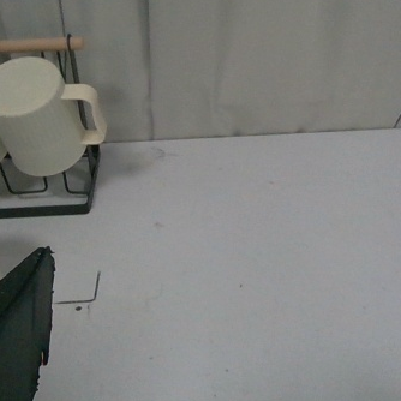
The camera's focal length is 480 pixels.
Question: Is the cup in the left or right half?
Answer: left

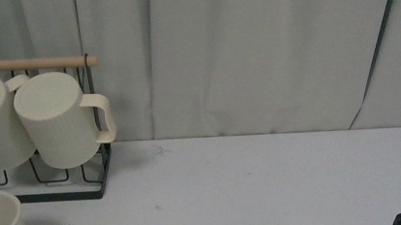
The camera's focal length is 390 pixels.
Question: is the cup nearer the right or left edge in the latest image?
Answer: left

